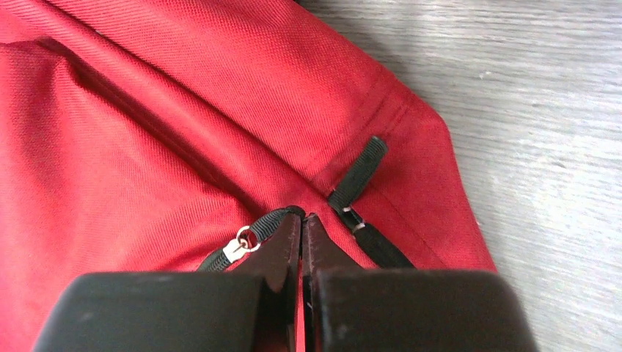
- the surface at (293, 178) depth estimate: 16 cm
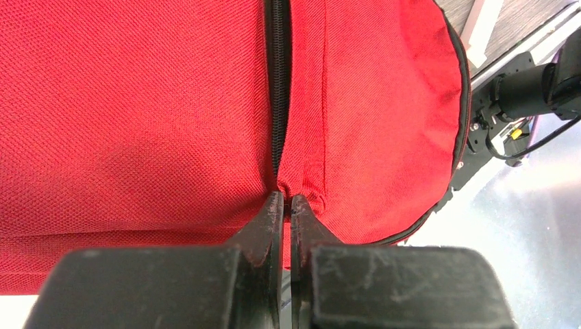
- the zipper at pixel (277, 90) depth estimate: 15 cm
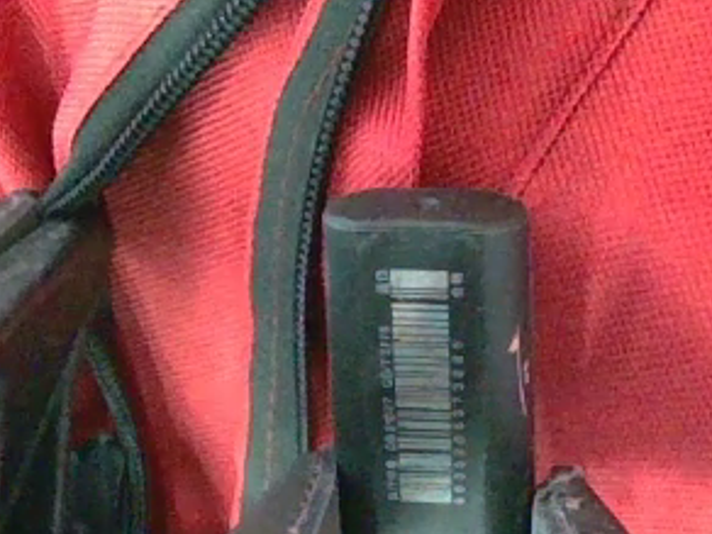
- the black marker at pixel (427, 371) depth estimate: 12 cm
